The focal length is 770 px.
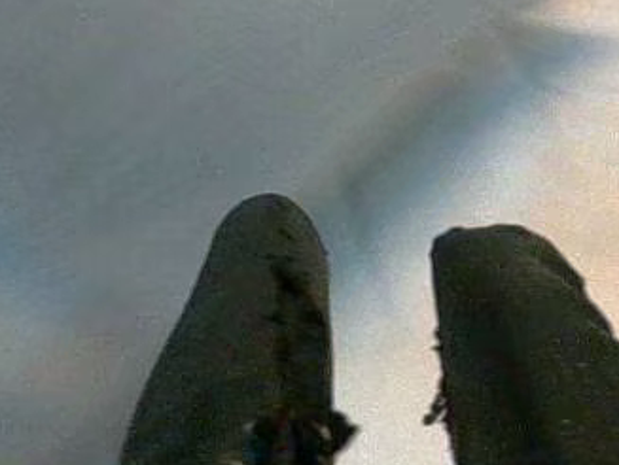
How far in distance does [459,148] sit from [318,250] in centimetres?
20.4

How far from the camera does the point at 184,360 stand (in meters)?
0.07

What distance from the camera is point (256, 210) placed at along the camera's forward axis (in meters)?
0.09

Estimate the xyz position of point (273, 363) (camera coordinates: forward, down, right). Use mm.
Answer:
(66, 11, -3)

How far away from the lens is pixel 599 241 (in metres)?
0.25

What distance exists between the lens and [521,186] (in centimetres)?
27.0

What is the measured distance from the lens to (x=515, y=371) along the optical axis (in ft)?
0.22

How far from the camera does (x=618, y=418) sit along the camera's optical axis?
6.3 centimetres

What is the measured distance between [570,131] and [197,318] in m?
0.24

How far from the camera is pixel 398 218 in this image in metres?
0.26

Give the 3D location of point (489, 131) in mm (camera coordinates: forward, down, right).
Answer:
(288, -39, 69)

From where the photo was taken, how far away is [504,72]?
30.7 cm

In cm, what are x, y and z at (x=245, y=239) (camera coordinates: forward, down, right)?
(8.4, 0.1, -0.7)

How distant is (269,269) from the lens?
7.7cm
